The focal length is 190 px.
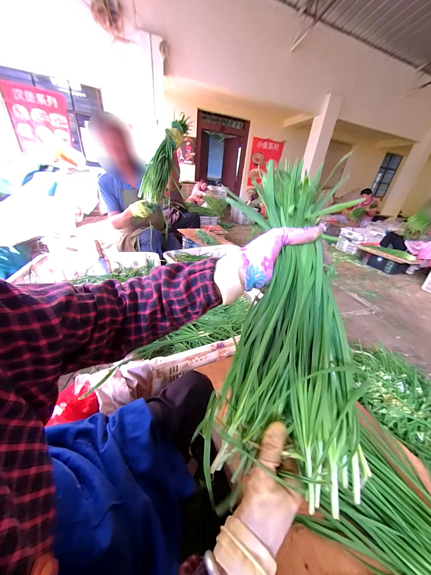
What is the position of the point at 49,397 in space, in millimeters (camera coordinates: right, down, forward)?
(-203, 135, 232)

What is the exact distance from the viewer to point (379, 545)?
353 mm

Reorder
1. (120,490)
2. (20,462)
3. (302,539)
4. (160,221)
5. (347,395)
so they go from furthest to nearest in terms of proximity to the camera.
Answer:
(160,221) > (302,539) > (120,490) > (347,395) > (20,462)

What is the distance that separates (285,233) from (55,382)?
0.35 m

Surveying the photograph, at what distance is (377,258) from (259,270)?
2.56 metres

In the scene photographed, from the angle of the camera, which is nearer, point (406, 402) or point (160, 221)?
point (406, 402)

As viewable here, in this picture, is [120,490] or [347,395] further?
[120,490]

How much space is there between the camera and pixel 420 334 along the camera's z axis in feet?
4.19

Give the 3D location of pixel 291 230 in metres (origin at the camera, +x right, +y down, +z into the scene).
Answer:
(0.107, -0.080, 0.266)

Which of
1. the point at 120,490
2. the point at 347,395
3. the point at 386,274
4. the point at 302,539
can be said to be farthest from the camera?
the point at 386,274

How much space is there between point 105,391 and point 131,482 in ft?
0.75

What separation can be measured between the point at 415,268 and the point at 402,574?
2.59 m

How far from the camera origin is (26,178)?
153.1cm

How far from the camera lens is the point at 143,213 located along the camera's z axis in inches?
42.93

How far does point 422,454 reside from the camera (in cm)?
55.1

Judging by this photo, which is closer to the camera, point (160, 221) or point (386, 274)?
point (160, 221)

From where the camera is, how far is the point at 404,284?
6.087ft

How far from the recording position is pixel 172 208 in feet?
6.22

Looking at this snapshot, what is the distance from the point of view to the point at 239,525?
190 mm

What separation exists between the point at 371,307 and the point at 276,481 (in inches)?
68.20

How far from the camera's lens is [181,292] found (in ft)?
0.90

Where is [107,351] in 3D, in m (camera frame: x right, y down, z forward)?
(-0.174, 0.103, 0.306)

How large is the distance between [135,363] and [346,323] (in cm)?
139.8
